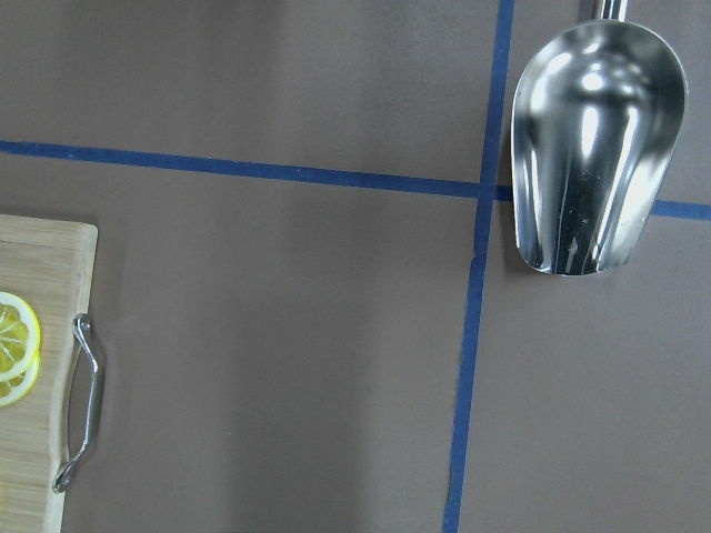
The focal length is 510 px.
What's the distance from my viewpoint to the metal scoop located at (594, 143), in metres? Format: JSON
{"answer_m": 0.301}

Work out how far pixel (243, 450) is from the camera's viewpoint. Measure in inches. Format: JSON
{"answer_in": 13.5}

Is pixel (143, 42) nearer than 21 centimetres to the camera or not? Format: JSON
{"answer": false}

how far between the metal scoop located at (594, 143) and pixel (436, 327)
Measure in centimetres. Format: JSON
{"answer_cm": 14.6}

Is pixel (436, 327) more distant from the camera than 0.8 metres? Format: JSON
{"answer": false}

